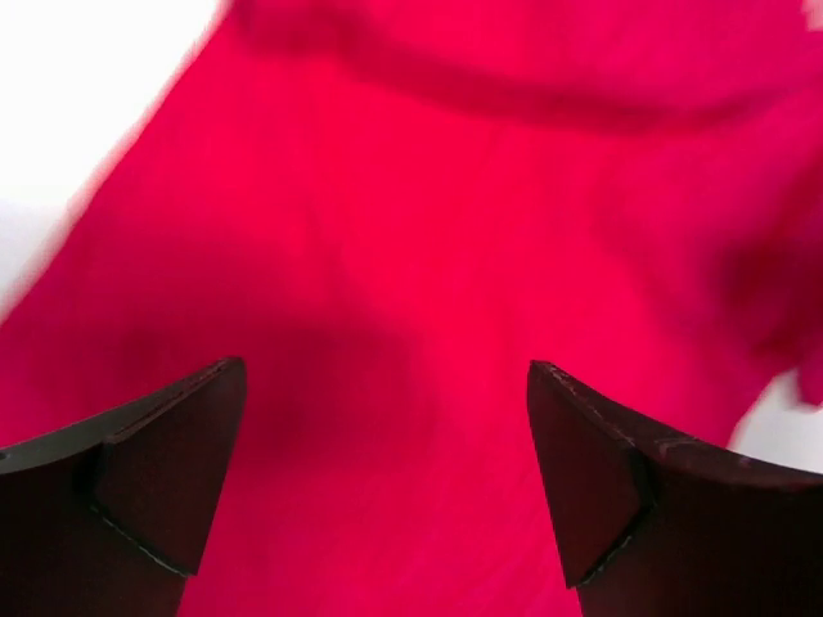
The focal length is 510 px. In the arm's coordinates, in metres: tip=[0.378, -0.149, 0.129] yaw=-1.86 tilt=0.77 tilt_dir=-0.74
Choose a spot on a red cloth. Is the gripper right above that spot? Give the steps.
Red cloth: at (392, 202)
Where the gripper would land: (312, 311)
Offset right in the picture: about 0.041 m
Offset up in the picture: about 0.050 m
Picture right, in the arm's axes = (cos(yaw), sin(yaw)) = (cos(-1.86), sin(-1.86)) = (-0.285, -0.958)
Picture up, in the arm's axes = (-sin(yaw), cos(yaw)) = (0.958, -0.285)
Move = offset right * picture right + offset up * picture up = 0.041 * (-0.285, -0.958) + 0.050 * (0.958, -0.285) = (0.036, -0.054) m
Goal = tip + move = (0.378, -0.149) + (0.036, -0.054) = (0.414, -0.203) m
Distance to move = sqrt(0.036^2 + (-0.054)^2) = 0.065 m
Lined up (within 0.02 m)? 0.065 >= 0.02, so no
